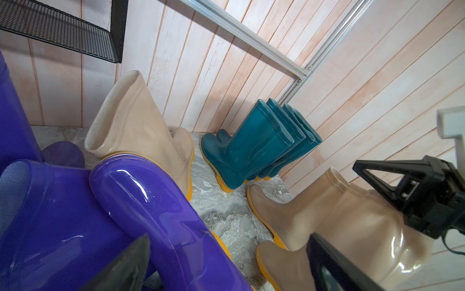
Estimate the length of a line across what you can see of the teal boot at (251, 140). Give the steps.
Real span ≈ 26.1 cm
Edge pixels: (212, 167), (280, 121)
Span in the image = √((280 - 212)² + (167 - 121)²) = 82 px
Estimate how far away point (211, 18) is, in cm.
38.7
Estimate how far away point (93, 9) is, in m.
0.313
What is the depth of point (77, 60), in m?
0.355
